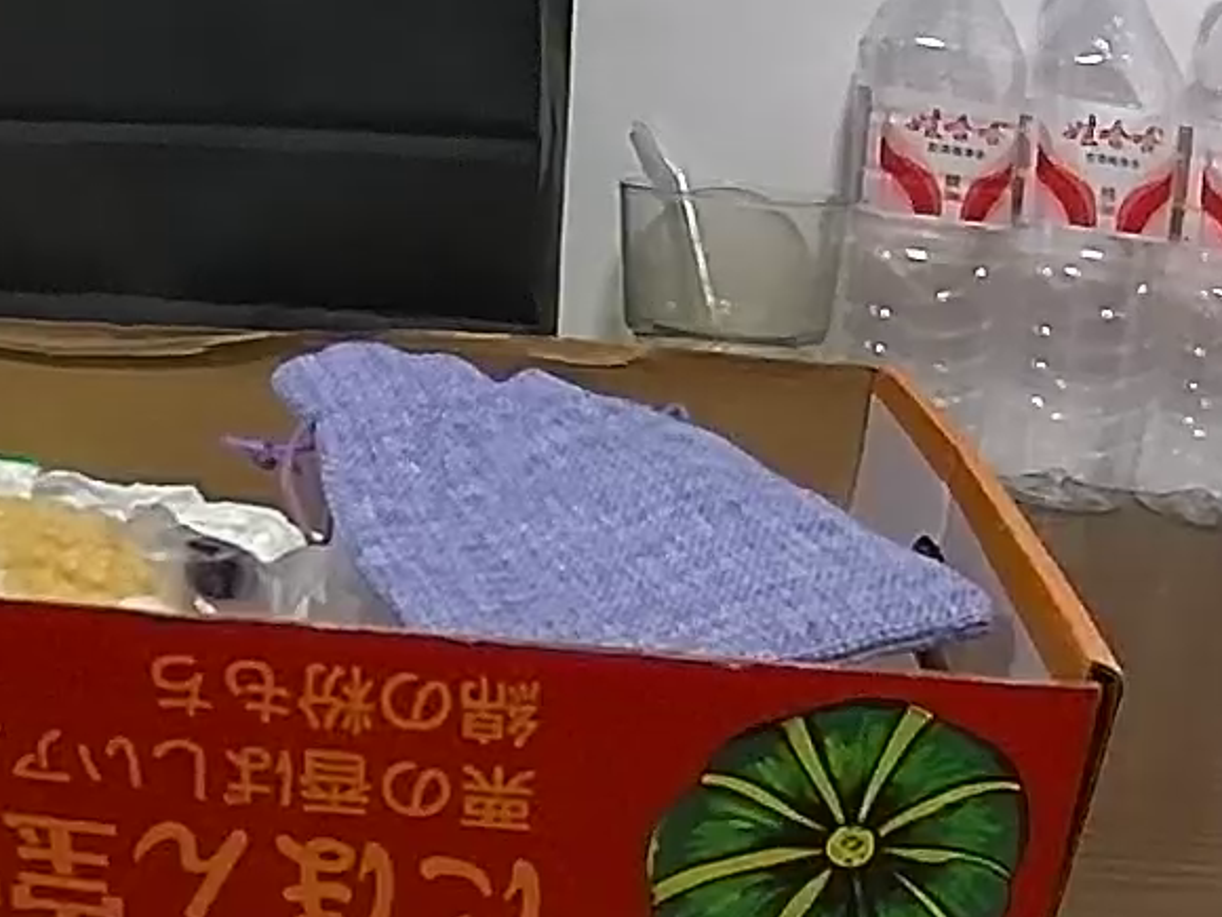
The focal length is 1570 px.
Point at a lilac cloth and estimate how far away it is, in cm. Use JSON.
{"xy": [519, 504], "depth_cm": 30.4}
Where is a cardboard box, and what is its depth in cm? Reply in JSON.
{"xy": [357, 818], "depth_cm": 24.5}
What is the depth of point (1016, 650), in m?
0.267
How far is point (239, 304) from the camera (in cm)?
54.1
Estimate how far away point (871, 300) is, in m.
0.566
